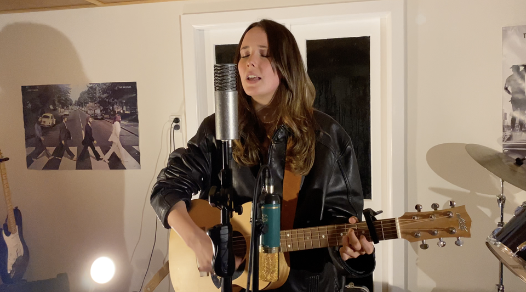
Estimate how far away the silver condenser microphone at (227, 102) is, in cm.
76.2
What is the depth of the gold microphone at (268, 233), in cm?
76.5
